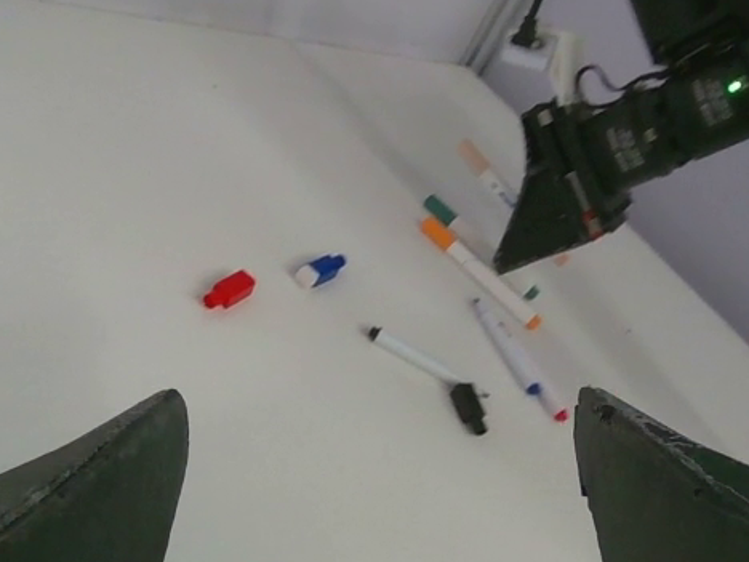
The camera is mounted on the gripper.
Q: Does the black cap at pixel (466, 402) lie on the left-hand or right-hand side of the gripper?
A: Right
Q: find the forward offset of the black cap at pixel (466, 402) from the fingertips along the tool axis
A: Approx. 15.0 centimetres
